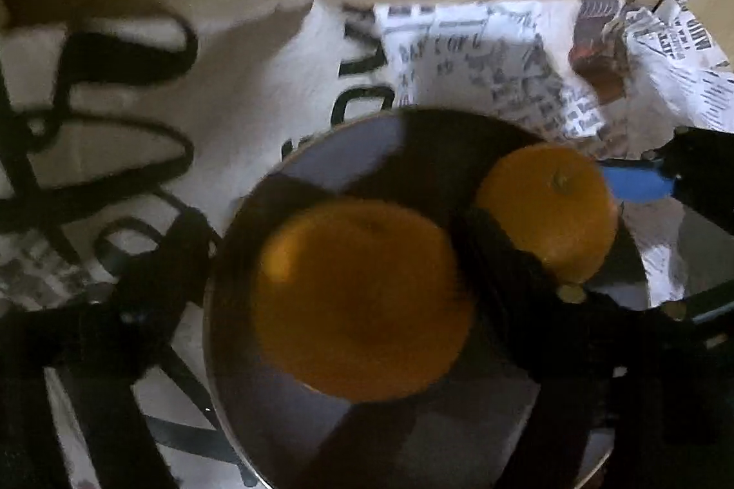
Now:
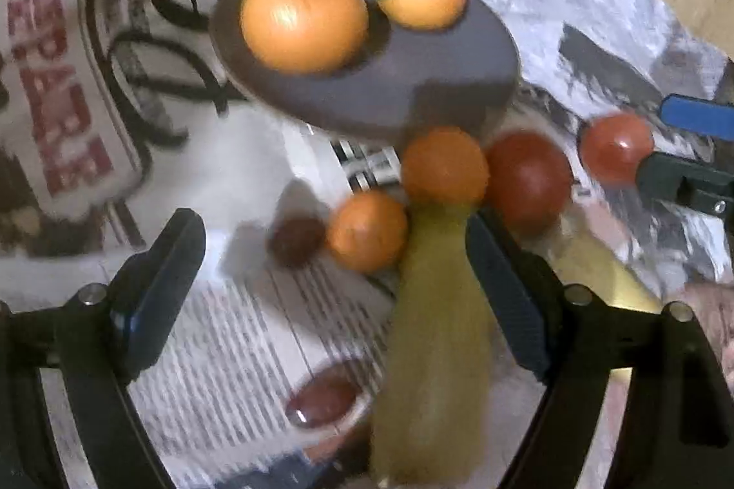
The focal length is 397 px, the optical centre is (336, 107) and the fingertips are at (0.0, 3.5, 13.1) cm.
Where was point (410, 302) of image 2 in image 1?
out of view
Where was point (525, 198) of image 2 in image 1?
out of view
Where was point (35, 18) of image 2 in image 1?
out of view
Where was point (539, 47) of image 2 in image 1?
[659, 253]
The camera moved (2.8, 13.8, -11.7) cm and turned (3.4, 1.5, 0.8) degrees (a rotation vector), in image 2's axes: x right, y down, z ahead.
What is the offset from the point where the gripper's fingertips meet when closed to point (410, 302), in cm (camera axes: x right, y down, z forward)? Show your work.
Same point in image 1: out of view, so can't triangulate
Depth ≈ 12.6 cm
Right of the camera ≈ 2.6 cm
Down from the camera ≈ 6.9 cm
Offset = (right, down, depth) - fingertips = (2.6, 6.9, 12.6) - (0.0, 3.5, 13.1) = (2.6, 3.4, -0.5) cm
Between the fingers? no
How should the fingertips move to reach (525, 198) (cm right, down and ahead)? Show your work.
Same point in image 1: out of view, so can't triangulate
Depth ≈ 14.7 cm
Right of the camera ≈ 7.8 cm
Down from the camera ≈ 3.7 cm
Offset = (right, down, depth) - fingertips = (7.8, 3.7, 14.7) - (0.0, 3.5, 13.1) = (7.8, 0.2, 1.6) cm
Between the fingers? no
